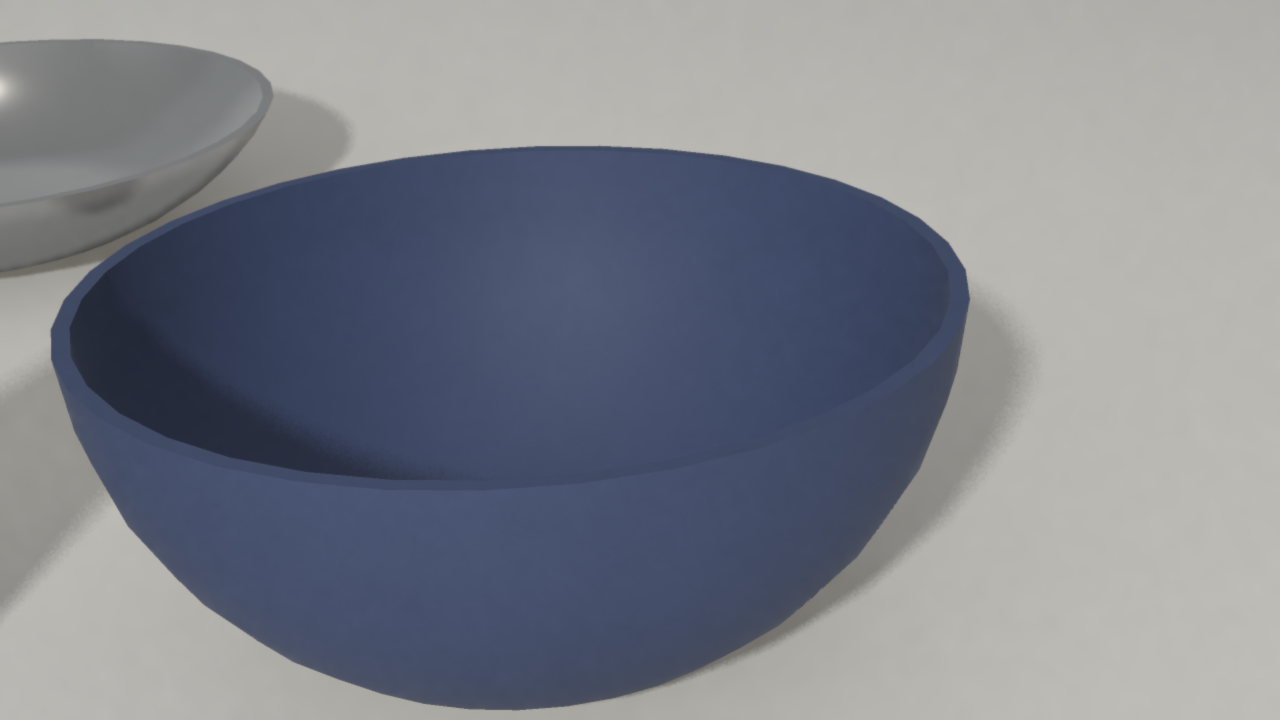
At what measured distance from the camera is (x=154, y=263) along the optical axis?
38.0 cm

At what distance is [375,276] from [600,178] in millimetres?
49

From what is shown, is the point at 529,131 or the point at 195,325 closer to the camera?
the point at 195,325

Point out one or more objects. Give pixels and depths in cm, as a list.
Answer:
- bowl (510, 378): 42.0 cm

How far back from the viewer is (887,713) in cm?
34.1

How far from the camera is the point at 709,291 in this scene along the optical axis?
41.4 centimetres

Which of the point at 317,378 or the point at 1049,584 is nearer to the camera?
the point at 1049,584

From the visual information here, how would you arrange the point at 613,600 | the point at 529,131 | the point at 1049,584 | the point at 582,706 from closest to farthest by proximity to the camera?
the point at 613,600 < the point at 582,706 < the point at 1049,584 < the point at 529,131

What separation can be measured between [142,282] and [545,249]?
84 millimetres

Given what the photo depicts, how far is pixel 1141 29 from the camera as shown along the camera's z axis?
2.357 feet

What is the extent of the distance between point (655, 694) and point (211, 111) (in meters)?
0.308

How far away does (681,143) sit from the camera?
62.1cm

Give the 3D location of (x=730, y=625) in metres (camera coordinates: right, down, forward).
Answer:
(0.014, 0.040, 0.316)

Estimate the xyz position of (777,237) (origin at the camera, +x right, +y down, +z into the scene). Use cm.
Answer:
(2.6, -2.3, 40.5)

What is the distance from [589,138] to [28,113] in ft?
0.545

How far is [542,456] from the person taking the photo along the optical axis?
41.4cm

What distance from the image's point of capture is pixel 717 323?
16.24 inches

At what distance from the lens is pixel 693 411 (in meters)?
0.410
